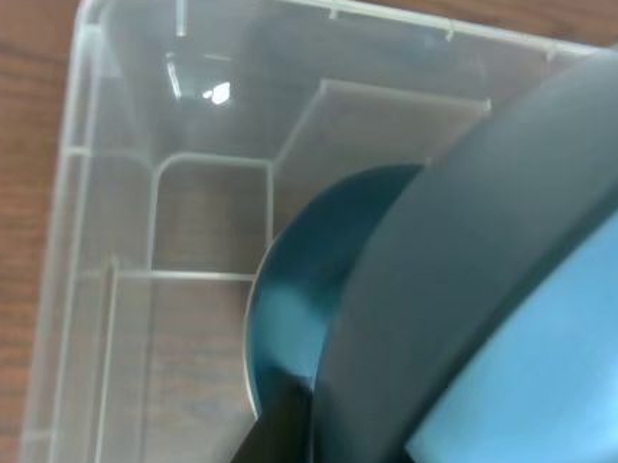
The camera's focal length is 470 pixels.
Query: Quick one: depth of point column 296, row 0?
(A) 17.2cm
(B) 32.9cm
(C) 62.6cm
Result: A
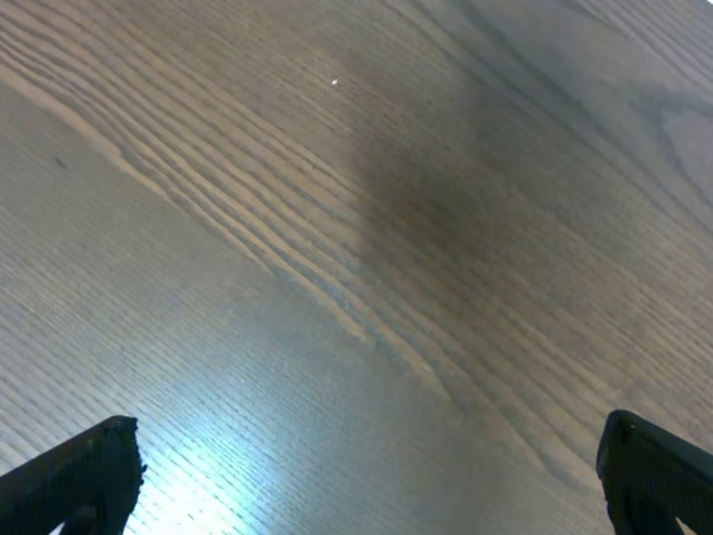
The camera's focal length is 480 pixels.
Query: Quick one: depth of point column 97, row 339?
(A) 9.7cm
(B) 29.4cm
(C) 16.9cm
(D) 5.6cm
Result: B
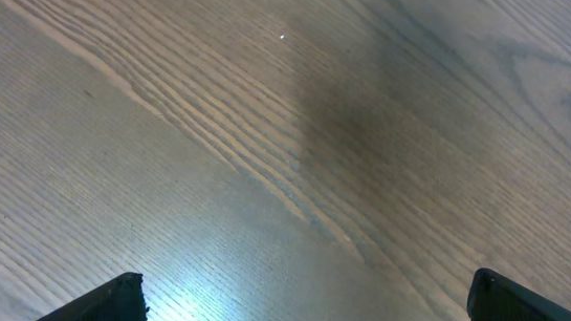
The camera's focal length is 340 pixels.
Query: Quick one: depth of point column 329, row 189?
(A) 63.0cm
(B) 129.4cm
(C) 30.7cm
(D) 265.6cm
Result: C
